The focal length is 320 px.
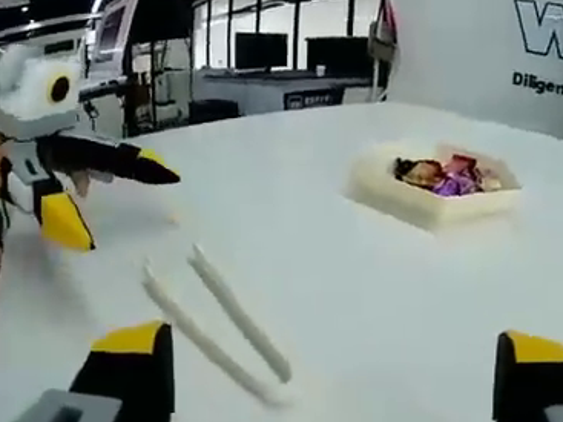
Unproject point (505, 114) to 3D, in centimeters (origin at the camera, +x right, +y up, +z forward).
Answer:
(171.1, 73.2, 197.1)

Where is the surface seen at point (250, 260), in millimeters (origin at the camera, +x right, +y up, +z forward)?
(-24, -38, 249)

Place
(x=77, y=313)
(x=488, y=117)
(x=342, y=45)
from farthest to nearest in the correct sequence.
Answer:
(x=342, y=45)
(x=488, y=117)
(x=77, y=313)

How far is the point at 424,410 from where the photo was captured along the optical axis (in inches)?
4.88

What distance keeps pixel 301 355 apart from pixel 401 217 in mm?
187

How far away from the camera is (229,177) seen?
1.351 ft

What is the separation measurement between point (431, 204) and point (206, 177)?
0.276 metres

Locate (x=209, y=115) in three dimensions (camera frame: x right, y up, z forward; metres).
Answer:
(-0.608, 0.766, 2.533)

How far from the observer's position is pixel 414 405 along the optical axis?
0.419ft

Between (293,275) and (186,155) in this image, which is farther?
(186,155)

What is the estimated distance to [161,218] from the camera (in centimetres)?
31.2

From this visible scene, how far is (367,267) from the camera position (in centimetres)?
23.4

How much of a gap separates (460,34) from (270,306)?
2.678m

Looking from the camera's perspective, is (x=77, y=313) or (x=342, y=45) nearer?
(x=77, y=313)

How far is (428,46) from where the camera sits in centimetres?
219.2

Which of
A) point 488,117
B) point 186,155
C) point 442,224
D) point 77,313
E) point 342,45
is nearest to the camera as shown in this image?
point 77,313

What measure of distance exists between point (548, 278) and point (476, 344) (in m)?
0.110

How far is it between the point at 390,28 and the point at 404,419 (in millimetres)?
2703

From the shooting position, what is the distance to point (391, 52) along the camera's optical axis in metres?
2.301

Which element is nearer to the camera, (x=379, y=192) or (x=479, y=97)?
(x=379, y=192)

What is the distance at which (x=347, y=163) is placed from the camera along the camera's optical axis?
455mm

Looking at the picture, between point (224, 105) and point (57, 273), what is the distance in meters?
2.440

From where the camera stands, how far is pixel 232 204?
1.108 ft
